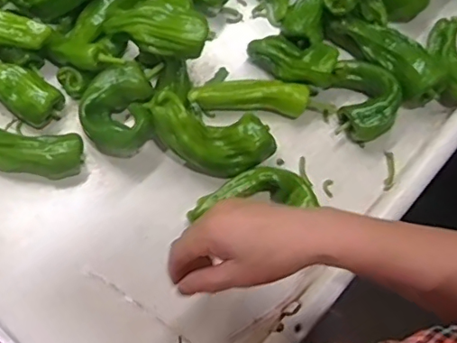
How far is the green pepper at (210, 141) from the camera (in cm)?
52.4
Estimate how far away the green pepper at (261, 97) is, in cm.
56.0
